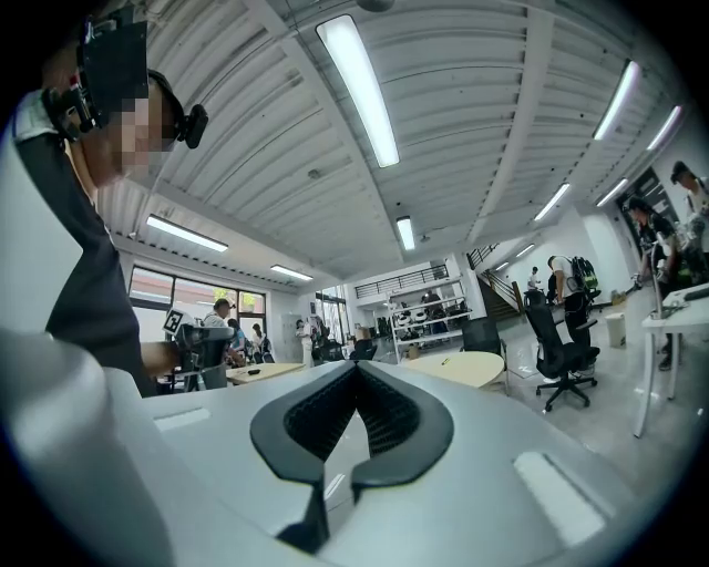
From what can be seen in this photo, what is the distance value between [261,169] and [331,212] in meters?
1.162

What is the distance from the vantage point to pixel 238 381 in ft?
4.920

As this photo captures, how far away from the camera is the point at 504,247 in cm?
439.1

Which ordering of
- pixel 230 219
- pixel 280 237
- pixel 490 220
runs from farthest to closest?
pixel 490 220
pixel 280 237
pixel 230 219

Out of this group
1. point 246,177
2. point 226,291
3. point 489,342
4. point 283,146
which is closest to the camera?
point 283,146

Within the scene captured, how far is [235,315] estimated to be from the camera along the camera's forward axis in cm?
384.2

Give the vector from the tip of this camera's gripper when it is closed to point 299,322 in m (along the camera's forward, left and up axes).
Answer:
(4.491, 1.614, -1.164)

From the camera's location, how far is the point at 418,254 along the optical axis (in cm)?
453.7

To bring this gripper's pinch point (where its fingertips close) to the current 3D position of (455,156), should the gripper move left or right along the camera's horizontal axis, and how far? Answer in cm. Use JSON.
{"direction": "right", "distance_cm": 124.9}

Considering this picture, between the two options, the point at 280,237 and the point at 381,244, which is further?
the point at 381,244

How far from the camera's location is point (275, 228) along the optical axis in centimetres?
253.5

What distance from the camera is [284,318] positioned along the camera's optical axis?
14.593 feet

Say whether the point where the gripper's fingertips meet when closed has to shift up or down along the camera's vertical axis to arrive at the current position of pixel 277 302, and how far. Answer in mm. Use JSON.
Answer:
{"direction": "down", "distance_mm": 649}

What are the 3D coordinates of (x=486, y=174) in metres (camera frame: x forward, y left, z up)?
(1.862, -1.959, 1.593)

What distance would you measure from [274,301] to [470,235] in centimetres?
590.5

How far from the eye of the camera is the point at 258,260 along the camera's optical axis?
3.476 metres

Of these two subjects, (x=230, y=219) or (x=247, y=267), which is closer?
(x=230, y=219)

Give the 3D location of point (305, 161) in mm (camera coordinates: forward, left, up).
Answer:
(1511, 538, 1271)

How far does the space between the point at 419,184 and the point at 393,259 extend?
2.849 meters

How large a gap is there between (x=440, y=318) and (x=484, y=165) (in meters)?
3.213

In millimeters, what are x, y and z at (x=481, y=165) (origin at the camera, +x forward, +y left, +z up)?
(1708, -1734, 1594)

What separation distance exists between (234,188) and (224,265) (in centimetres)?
247.2

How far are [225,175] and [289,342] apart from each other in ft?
13.851

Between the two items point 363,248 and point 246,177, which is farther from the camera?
point 363,248

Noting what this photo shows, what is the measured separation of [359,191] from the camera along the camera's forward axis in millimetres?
2092

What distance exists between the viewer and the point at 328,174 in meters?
1.742

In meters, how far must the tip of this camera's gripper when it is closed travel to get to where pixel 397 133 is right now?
2.007
